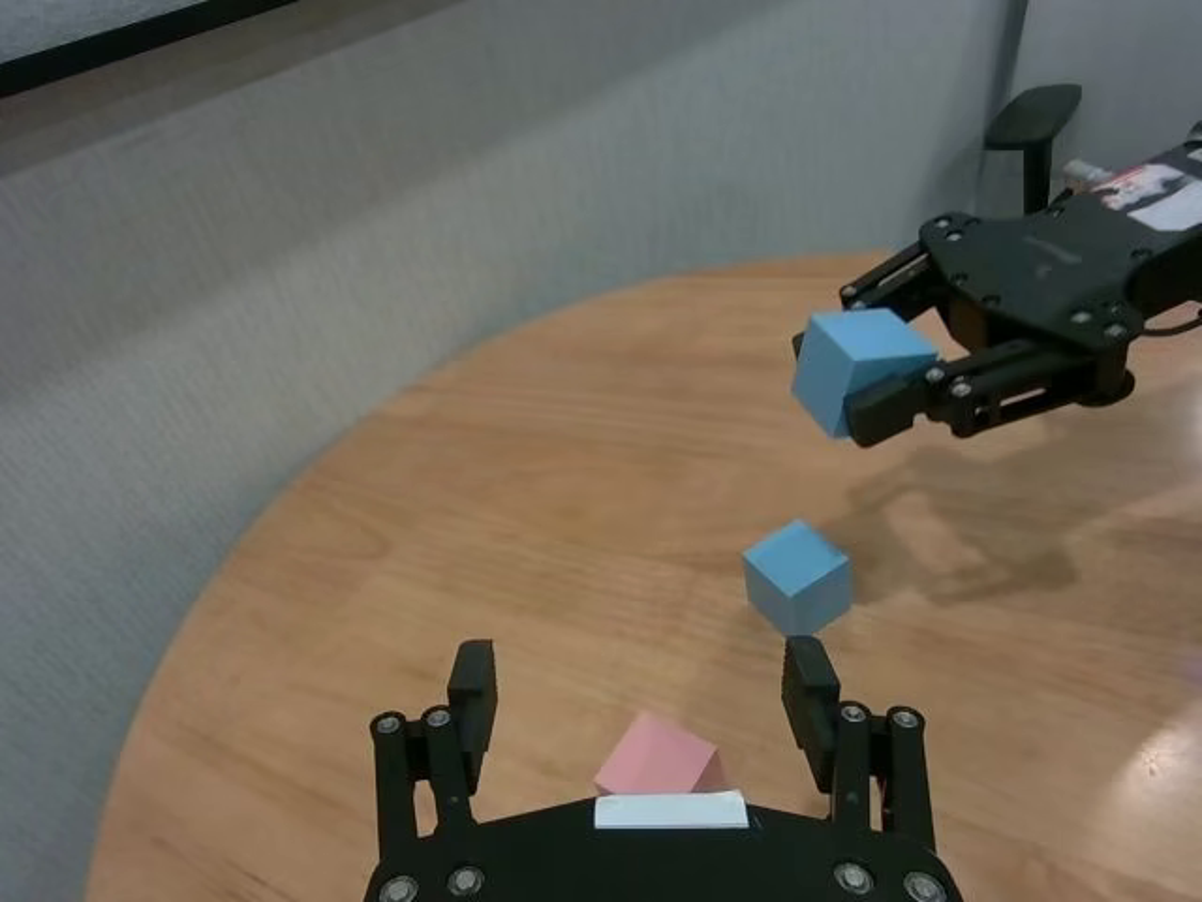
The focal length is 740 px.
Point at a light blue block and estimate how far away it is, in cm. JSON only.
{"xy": [857, 348], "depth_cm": 22.7}
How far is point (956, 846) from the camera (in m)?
0.23
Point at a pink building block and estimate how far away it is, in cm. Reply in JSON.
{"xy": [658, 756], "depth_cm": 24.1}
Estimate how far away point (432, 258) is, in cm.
51.9
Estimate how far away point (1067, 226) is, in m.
0.24
